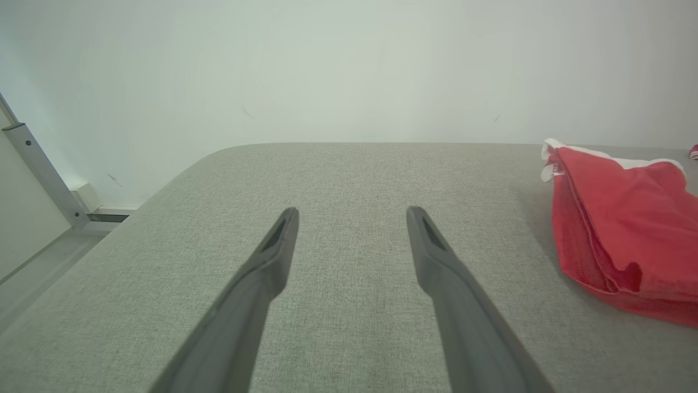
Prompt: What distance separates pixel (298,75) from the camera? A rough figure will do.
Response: 0.58 meters from the camera.

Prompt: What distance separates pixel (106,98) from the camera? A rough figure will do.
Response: 0.62 meters from the camera.

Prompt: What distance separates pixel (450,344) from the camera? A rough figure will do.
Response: 0.07 meters from the camera.

